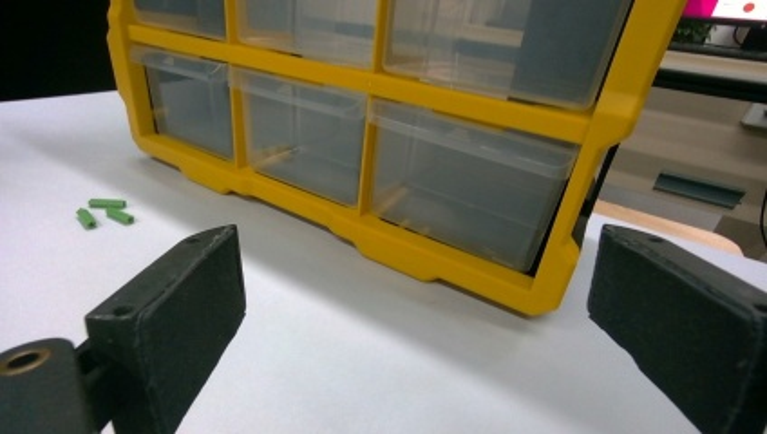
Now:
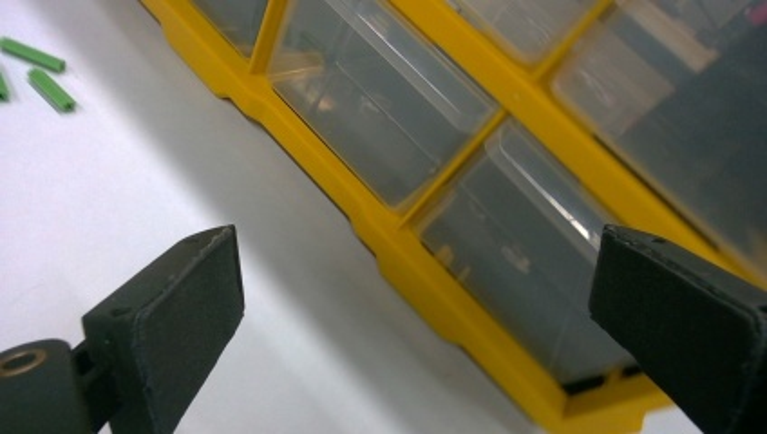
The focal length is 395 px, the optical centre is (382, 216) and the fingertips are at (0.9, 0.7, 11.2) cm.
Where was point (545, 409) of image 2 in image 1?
[517, 290]
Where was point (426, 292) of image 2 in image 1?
[397, 249]
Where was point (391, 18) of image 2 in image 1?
[296, 85]
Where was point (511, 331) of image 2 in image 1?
[473, 252]
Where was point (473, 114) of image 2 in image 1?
[352, 105]
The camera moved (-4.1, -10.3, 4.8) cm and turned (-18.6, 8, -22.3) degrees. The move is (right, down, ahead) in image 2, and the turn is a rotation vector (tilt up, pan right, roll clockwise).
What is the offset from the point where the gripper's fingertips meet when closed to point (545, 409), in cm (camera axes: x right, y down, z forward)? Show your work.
In image 1: (517, 290)
Lens distortion: small
Corrected for the turn = (517, 290) rotated by (18.6, -8, 22.3) degrees = (445, 196)
Parallax in y = 196 − 409 = -213 px
Pixels from centre = 196 − 216 = -20 px
Depth = (focal length × move down − pixels from centre × move ahead) / parallax = (395 × (-10.3) − (-20) × 4.8) / (-213) = (-4068.5 − (-96)) / (-213) = -3972.5 / (-213) = 18.7 cm
Right of the camera = (x − centre x) × depth / focal length = (545 − 382) × 18.7 / 395 = 7.7 cm
Down from the camera = (y − centre y) × depth / focal length = (409 − 216) × 18.7 / 395 = 9.1 cm
From the fingertips = (right, down, depth) − fingertips = (7.7, 9.1, 18.7) − (0.9, 0.7, 11.2) = (6.8, 8.4, 7.5) cm
Would closing now pinch that exact spot? no
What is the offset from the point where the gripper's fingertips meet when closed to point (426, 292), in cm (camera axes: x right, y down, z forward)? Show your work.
In image 1: (397, 249)
Lens distortion: small
Corrected for the turn = (397, 249) rotated by (18.6, -8, 22.3) degrees = (354, 114)
Parallax in y = 114 − 292 = -178 px
Pixels from centre = 114 − 216 = -102 px
Depth = (focal length × move down − pixels from centre × move ahead) / parallax = (395 × (-10.3) − (-102) × 4.8) / (-178) = (-4068.5 − (-489.6)) / (-178) = -3578.9 / (-178) = 20.1 cm
Right of the camera = (x − centre x) × depth / focal length = (426 − 382) × 20.1 / 395 = 2.2 cm
Down from the camera = (y − centre y) × depth / focal length = (292 − 216) × 20.1 / 395 = 3.9 cm
From the fingertips = (right, down, depth) − fingertips = (2.2, 3.9, 20.1) − (0.9, 0.7, 11.2) = (1.3, 3.2, 8.9) cm
Would closing now pinch that exact spot? no
